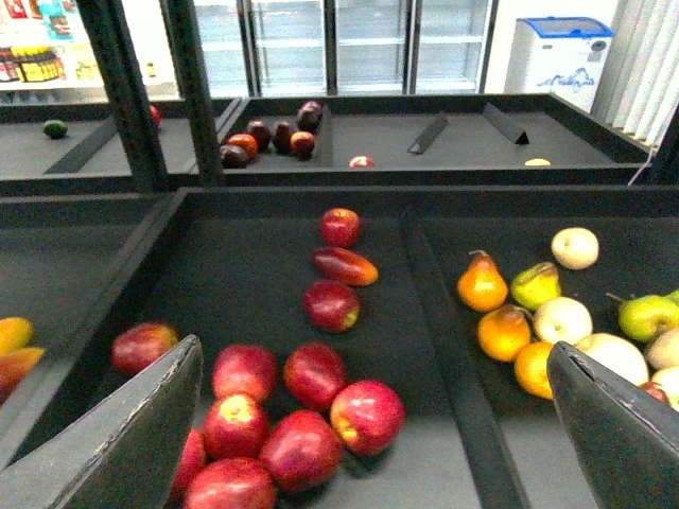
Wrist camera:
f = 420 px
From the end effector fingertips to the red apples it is 41.4 cm.
